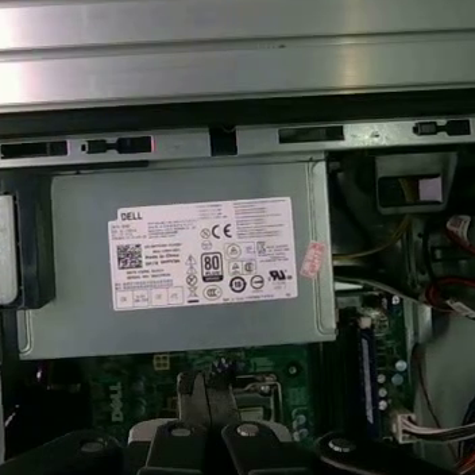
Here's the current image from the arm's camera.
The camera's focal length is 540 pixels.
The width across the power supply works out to 11cm.
